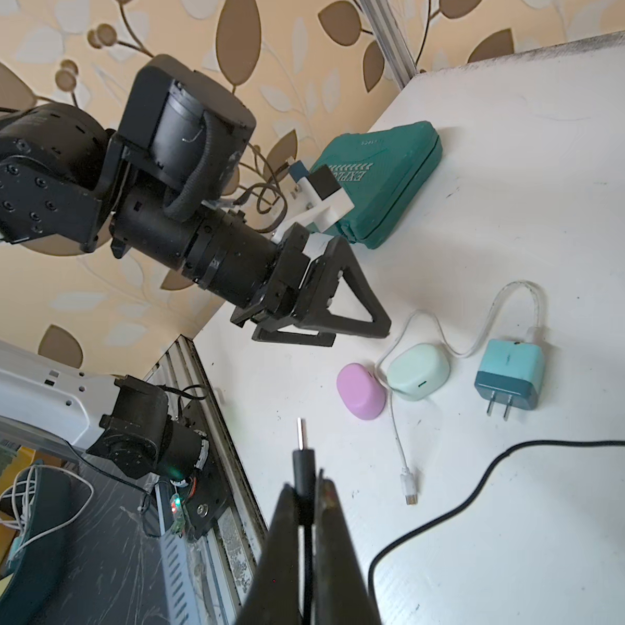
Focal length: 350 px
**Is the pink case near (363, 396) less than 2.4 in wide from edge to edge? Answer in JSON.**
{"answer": true}

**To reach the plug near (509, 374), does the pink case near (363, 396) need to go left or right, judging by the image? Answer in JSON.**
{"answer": "right"}

